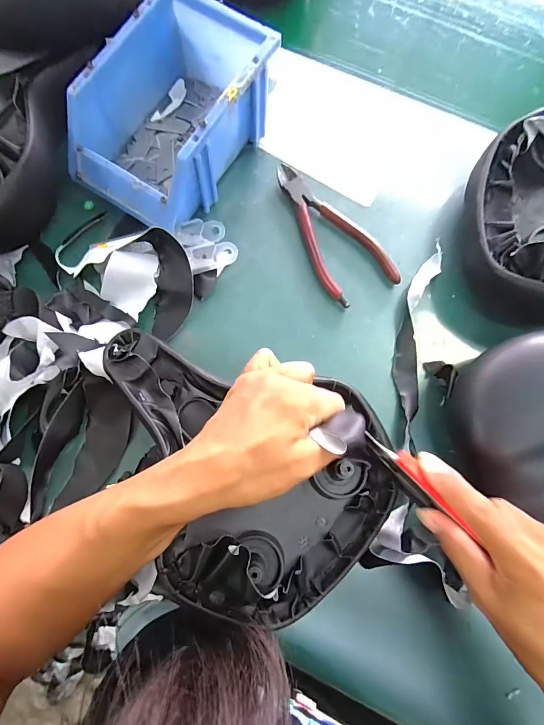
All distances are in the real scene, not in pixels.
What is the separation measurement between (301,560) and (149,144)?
40.8 cm

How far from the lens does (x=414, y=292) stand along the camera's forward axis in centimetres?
35.4

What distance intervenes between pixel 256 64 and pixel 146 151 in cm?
13.0

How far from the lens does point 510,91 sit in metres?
0.437

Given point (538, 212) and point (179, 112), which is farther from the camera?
point (179, 112)

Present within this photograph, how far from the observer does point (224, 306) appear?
13.57 inches

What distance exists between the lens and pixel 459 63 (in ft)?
1.468

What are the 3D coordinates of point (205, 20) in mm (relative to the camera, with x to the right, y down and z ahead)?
(-60, -297, 346)

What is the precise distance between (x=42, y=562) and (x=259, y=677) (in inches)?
5.23

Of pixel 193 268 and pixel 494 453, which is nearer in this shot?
pixel 494 453

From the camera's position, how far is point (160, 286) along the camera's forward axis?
1.085ft

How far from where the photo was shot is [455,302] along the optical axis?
36.1 cm

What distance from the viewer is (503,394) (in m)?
0.280

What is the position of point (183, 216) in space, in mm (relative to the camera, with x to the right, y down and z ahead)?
(-86, -136, 353)

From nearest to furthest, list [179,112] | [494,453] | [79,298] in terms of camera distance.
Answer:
[494,453], [79,298], [179,112]

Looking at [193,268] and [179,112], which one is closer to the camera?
[193,268]

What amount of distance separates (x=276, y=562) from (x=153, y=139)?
40.7 centimetres

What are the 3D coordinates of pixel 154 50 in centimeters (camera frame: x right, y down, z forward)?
(-11.2, -28.8, 36.1)

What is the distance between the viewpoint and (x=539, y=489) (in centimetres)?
26.2

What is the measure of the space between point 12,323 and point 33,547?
207 mm

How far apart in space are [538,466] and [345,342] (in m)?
0.171

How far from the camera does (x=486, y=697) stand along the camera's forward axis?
0.284 meters

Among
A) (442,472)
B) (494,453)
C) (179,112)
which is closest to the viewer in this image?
(442,472)
